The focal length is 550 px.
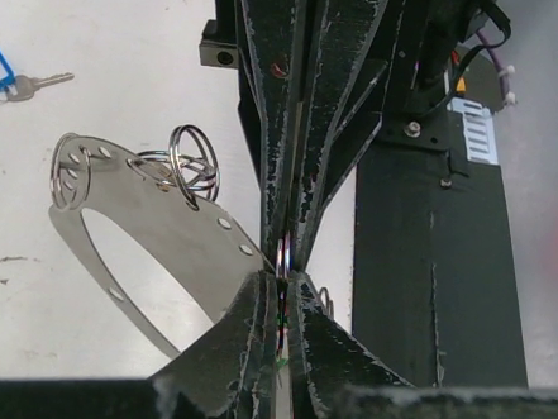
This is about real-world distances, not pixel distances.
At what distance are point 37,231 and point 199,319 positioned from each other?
0.128 m

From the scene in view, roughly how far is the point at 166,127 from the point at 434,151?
0.227m

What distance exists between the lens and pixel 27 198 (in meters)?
0.390

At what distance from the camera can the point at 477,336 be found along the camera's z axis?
0.392m

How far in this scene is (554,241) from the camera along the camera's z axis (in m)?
0.449

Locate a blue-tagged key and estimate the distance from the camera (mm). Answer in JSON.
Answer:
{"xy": [4, 75], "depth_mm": 435}

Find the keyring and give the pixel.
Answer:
[139,214]

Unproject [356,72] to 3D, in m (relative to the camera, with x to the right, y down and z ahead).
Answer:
(0.021, -0.036, 0.146)

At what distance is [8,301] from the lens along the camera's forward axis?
35.1cm

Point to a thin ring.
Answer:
(282, 257)

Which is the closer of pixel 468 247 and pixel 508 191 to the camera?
pixel 468 247

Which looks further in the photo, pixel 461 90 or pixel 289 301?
pixel 461 90

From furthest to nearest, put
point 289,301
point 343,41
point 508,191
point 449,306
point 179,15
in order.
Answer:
point 179,15 → point 508,191 → point 449,306 → point 343,41 → point 289,301

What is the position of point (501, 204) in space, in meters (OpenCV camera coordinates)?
(0.187, -0.004, 0.458)

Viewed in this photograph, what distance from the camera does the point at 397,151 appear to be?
0.470 m

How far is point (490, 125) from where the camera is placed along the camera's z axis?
1.659 feet

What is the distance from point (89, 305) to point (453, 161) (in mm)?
314

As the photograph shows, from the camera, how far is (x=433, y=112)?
49.2 cm

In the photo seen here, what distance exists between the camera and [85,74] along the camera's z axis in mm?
454

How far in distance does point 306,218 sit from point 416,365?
264 mm
